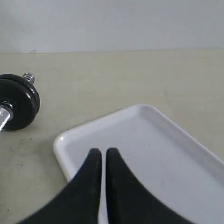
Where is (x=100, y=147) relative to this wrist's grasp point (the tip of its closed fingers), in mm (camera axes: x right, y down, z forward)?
(-15, 27, 232)

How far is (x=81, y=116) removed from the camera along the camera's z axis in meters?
0.416

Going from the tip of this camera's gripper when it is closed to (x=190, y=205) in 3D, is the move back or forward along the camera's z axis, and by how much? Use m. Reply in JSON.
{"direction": "forward", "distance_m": 0.159}

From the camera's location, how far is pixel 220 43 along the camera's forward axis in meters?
0.639

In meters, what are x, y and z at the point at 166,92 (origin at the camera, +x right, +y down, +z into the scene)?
(0.112, -0.041, 0.476)

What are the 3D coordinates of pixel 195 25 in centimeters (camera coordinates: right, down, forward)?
(21.9, -22.9, 60.6)

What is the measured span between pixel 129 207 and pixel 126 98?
39.8 centimetres

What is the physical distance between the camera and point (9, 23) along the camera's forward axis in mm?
598

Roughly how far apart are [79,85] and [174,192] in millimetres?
302

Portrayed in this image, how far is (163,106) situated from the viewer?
438mm

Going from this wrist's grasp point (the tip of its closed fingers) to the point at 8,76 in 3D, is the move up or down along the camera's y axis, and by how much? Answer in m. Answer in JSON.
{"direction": "up", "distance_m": 0.083}

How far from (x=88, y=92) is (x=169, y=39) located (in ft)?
0.993

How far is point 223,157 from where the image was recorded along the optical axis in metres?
0.340

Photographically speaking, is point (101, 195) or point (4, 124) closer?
point (101, 195)

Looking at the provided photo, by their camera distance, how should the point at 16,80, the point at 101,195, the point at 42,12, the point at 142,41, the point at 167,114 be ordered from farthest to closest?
1. the point at 142,41
2. the point at 42,12
3. the point at 167,114
4. the point at 16,80
5. the point at 101,195

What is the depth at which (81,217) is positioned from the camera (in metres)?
0.062

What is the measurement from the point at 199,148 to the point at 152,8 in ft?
1.282

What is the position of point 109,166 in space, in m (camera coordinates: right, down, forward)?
(-0.001, 0.022, 0.096)

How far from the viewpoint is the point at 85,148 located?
1.153 ft

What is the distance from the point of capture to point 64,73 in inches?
21.70

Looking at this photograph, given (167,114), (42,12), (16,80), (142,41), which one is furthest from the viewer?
(142,41)

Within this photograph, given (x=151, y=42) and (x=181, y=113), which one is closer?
(x=181, y=113)

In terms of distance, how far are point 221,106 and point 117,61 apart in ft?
0.901

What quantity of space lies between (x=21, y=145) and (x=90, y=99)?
0.160 meters

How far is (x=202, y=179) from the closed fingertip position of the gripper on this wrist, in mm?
232

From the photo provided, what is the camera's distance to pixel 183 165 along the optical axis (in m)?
0.326

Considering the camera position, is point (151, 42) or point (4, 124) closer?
point (4, 124)
